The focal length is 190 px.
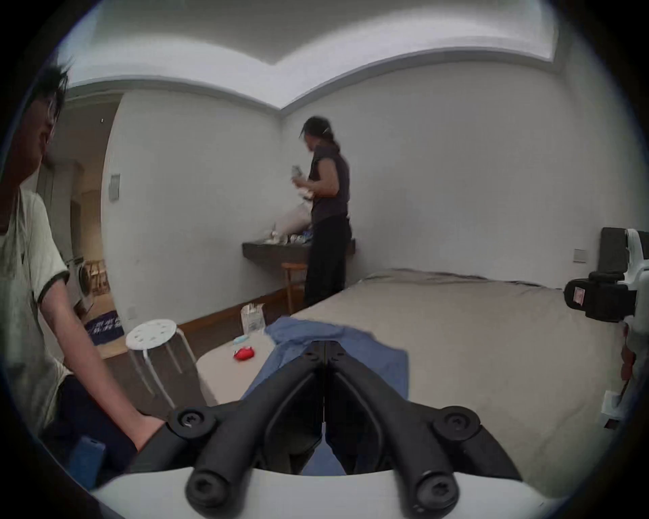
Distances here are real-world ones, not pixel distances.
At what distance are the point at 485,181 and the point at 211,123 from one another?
2514mm

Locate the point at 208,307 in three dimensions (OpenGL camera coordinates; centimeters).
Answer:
(-116.8, -47.9, -166.8)

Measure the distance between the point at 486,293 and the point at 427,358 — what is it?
2.503 feet

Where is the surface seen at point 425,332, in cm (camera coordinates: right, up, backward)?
(36.2, -26.1, -60.5)

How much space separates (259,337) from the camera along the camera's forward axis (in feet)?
2.179

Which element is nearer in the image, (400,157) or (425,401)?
(425,401)

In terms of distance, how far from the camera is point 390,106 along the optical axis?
126.4 centimetres

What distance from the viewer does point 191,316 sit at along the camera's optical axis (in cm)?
153.1

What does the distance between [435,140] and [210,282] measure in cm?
234.9

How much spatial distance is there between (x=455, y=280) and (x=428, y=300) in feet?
1.424

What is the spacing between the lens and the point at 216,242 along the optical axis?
5.551ft

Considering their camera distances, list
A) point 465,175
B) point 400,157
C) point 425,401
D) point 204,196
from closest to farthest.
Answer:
point 425,401
point 465,175
point 400,157
point 204,196

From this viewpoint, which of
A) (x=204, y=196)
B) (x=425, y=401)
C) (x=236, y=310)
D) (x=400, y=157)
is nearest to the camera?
(x=425, y=401)

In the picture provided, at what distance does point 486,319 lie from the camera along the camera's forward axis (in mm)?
601

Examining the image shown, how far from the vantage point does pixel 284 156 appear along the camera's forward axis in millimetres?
2135

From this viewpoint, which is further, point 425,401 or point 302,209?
point 302,209

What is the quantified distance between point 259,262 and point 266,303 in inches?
20.02

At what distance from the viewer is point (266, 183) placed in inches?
80.88

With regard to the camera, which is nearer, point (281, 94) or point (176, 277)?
point (176, 277)

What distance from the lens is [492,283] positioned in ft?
3.262

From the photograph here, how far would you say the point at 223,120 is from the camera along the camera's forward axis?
4.986 ft

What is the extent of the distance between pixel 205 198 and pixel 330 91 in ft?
5.645

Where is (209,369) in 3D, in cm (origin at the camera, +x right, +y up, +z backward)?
(-34.9, -33.2, -45.5)
